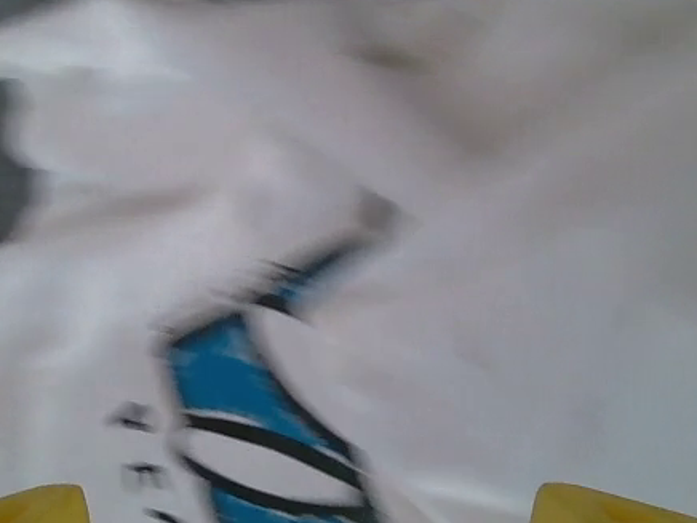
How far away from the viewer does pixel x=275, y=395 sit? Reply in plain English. The depth of pixel x=275, y=395 is 262 millimeters.
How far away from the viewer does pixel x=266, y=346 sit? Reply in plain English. The depth of pixel x=266, y=346 is 262 millimeters.
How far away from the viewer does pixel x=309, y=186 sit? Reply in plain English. The depth of pixel x=309, y=186 is 249 millimeters.
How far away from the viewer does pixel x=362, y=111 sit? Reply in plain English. The depth of pixel x=362, y=111 is 238 millimeters.
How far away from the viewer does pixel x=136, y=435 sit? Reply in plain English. The depth of pixel x=136, y=435 is 295 millimeters.
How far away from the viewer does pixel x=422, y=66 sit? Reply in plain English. The depth of pixel x=422, y=66 is 228 millimeters.
